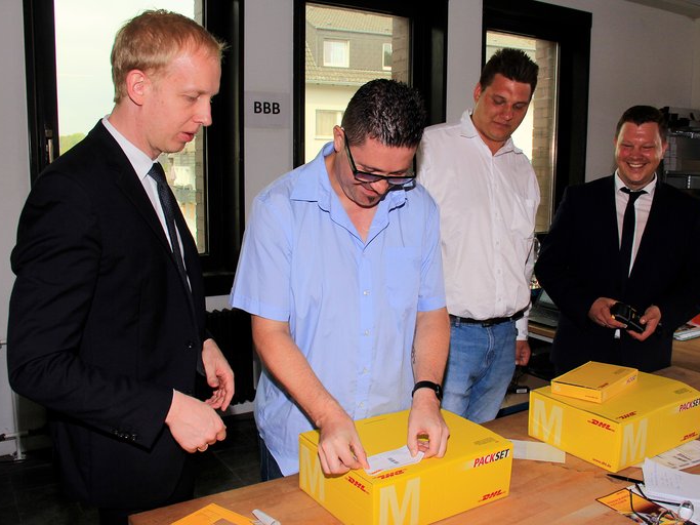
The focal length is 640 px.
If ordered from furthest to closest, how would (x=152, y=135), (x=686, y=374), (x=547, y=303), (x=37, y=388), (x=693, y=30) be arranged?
(x=693, y=30) → (x=547, y=303) → (x=686, y=374) → (x=152, y=135) → (x=37, y=388)

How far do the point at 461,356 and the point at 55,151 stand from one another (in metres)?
2.35

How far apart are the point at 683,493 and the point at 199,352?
113cm

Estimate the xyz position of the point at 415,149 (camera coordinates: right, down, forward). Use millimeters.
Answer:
(146, -252, 1414)

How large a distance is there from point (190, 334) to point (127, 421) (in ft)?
0.87

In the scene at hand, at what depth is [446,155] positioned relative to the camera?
2.37 m

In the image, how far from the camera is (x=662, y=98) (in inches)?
230

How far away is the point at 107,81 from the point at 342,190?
2.45 m

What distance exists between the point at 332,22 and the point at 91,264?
3378 mm

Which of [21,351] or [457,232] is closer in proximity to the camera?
[21,351]

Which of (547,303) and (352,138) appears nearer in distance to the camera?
(352,138)

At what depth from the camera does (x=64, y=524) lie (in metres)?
2.82

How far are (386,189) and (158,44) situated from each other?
1.88 feet

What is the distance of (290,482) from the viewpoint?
4.76 ft

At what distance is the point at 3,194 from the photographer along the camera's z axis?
3.16 m

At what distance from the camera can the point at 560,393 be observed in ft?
5.62

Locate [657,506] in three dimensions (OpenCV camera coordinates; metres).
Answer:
(0.67, 0.53, 1.37)

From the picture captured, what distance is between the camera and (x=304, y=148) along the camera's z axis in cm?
400

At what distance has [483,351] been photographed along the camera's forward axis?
7.55 ft

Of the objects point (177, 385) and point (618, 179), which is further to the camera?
point (618, 179)

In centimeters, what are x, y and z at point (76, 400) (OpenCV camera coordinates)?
(-50, 25, 118)

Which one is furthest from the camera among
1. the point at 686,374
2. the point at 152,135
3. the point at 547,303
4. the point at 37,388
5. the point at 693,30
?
the point at 693,30

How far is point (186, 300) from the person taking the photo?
1418 millimetres
